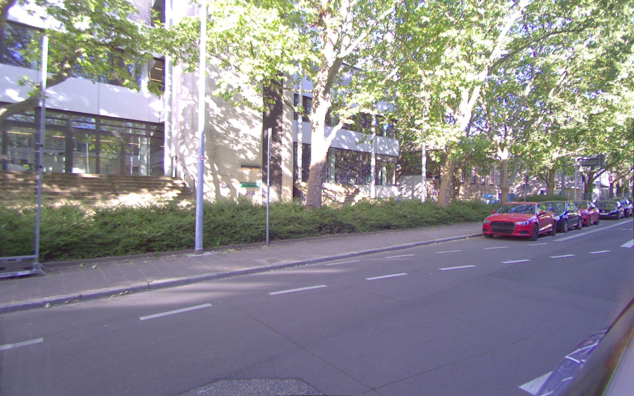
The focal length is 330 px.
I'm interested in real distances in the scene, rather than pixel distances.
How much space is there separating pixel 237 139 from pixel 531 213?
13808 millimetres

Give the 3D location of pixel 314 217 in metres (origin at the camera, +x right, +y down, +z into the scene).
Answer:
(0.07, 0.74, 10.87)

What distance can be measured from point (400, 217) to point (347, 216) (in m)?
3.25

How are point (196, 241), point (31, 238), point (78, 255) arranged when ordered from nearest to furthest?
point (31, 238)
point (78, 255)
point (196, 241)

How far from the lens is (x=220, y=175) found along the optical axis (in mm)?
16976

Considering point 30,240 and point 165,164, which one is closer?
point 30,240

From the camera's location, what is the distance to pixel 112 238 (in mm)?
7216

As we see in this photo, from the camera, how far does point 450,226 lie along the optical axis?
1534cm

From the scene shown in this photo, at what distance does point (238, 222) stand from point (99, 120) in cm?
1818

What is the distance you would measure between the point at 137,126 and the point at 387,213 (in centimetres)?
1496

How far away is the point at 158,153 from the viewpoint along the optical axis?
21583 millimetres

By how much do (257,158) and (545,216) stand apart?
44.7ft

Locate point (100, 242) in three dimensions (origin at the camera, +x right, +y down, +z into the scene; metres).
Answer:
(-4.65, 1.01, 7.17)

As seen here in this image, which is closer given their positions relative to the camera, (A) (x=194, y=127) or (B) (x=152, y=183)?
(B) (x=152, y=183)

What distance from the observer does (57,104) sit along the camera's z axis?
16.5 metres

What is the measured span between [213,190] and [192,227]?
8497mm

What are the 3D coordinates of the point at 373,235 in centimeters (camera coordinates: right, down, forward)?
(217, 143, 1177)

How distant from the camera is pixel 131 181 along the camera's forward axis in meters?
14.5

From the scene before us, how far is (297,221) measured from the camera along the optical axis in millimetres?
10570

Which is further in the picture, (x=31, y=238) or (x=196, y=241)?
(x=196, y=241)

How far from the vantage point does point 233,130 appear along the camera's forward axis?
1743cm

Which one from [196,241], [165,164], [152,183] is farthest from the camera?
[165,164]

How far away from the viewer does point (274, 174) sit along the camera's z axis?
19140mm
